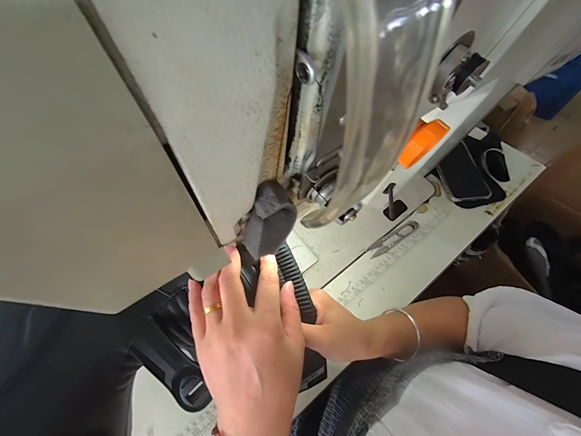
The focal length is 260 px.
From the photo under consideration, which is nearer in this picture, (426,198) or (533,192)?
(426,198)

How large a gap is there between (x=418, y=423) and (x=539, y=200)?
122.2 centimetres

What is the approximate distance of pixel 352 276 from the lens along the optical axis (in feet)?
1.48

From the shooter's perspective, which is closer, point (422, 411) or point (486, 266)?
point (422, 411)

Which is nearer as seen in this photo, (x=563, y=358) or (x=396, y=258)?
(x=563, y=358)

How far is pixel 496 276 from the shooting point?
59.2 cm

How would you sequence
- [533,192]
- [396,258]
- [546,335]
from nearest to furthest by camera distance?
[546,335] < [396,258] < [533,192]

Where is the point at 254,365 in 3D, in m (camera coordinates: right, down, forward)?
(-0.027, 0.113, 0.196)

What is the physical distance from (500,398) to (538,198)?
47.07 inches

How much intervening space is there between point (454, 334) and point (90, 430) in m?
0.40

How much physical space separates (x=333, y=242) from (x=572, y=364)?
0.31 meters

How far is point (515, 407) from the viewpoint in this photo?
0.650 feet

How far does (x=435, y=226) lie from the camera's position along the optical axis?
0.50 metres

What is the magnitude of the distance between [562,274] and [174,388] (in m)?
1.48

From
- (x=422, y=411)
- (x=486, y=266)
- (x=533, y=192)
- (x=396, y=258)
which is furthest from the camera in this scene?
(x=533, y=192)

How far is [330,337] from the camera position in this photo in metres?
0.26

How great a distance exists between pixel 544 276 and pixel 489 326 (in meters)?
0.93

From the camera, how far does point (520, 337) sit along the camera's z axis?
0.30 meters

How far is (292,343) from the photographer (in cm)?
21.8

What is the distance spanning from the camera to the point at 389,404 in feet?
0.86

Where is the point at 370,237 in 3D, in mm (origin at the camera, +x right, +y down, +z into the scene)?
(151, 36, 485)

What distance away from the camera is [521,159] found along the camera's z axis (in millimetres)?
563

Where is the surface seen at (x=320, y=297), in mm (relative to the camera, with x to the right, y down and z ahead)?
(32, 86, 276)
